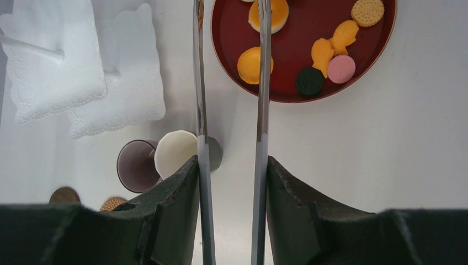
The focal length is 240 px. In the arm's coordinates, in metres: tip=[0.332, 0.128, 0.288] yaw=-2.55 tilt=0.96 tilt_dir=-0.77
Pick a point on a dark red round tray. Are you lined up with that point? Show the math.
Dark red round tray: at (315, 16)
Going straight down, the gripper lands at: (279, 147)
Offset right in the image ≈ 0.064 m
Offset up in the image ≈ 0.228 m
Image right, in the arm's axes = (cos(yaw), sin(yaw)) = (cos(-2.55), sin(-2.55)) = (-0.830, -0.558)
Image up, in the arm's axes = (-sin(yaw), cos(yaw)) = (0.558, -0.830)
Move = offset right × image right + offset up × image up = 0.064 × (-0.830, -0.558) + 0.228 × (0.558, -0.830) = (0.074, -0.225) m
New position = tip + move = (0.332, 0.128) + (0.074, -0.225) = (0.406, -0.097) m
Length of the move = √(0.074² + (-0.225)²) = 0.237 m
Lined up (within 0.02 m)? 0.237 ≥ 0.02, so no
